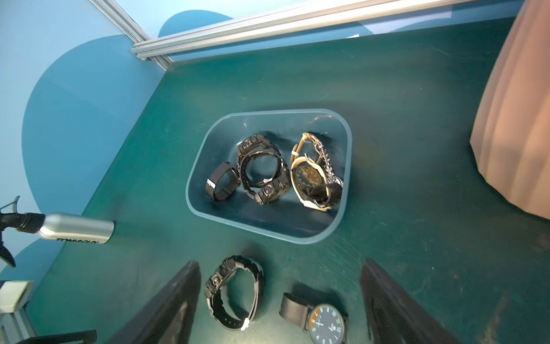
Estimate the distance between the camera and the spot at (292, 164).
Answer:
The depth is 29 centimetres.
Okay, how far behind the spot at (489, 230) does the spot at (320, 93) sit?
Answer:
Something like 15 centimetres.
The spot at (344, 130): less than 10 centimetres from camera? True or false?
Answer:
false
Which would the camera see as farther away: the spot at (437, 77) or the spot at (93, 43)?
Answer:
The more distant is the spot at (93, 43).
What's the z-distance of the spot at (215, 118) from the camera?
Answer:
It's 46 centimetres away.
